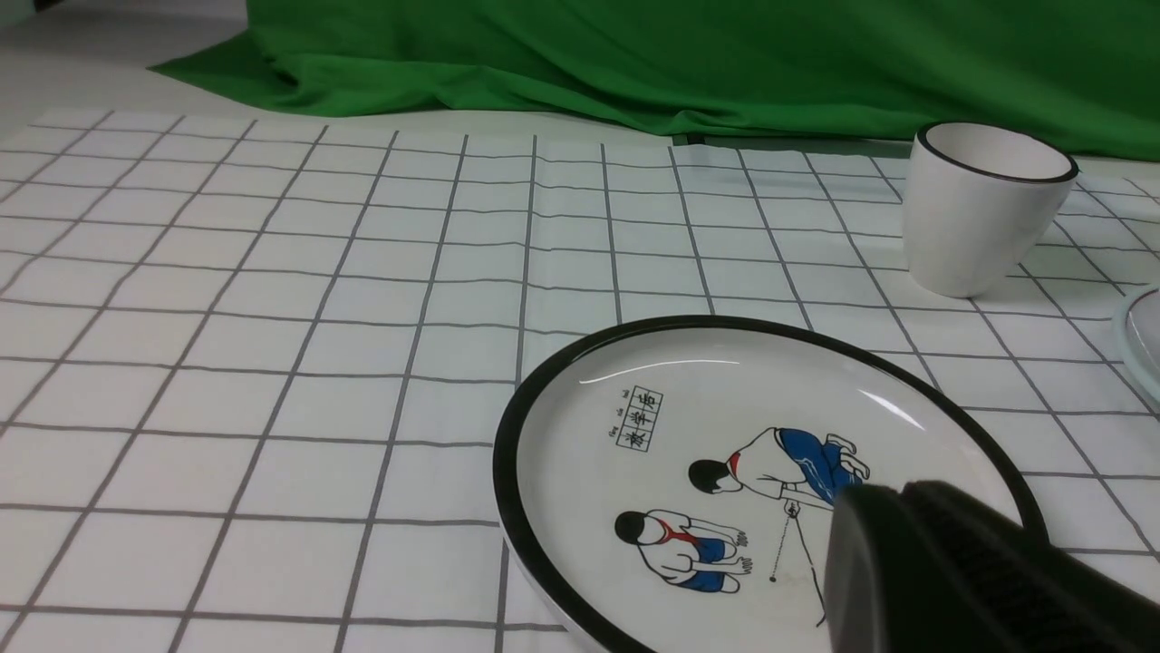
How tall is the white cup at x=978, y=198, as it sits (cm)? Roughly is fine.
8 cm.
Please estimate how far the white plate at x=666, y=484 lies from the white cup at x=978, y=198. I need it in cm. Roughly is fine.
22 cm.
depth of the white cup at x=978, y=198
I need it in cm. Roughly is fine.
39 cm.
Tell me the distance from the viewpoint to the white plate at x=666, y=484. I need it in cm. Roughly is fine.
30 cm.
